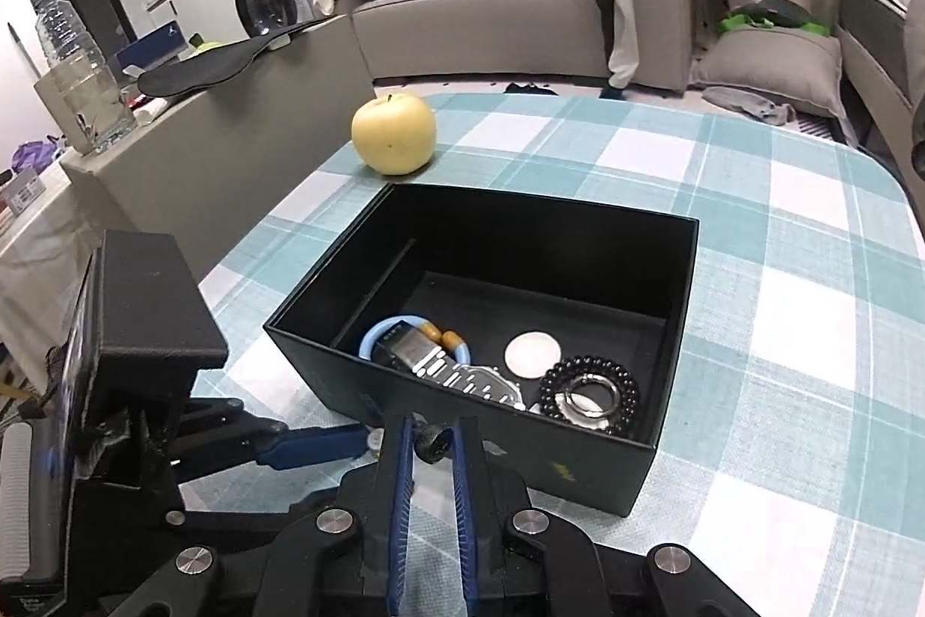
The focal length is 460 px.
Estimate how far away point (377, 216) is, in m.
0.253
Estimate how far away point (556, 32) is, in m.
1.119
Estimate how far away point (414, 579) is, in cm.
17.9
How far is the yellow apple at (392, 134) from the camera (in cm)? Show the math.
Real span ≈ 7.3 cm
Endpoints: (351, 134), (436, 134)
Span in pixels = 436 − 351 = 85 px
Depth = focal length × real span ÷ span in pixels = 460 × 7.3 ÷ 85 = 39.5 cm
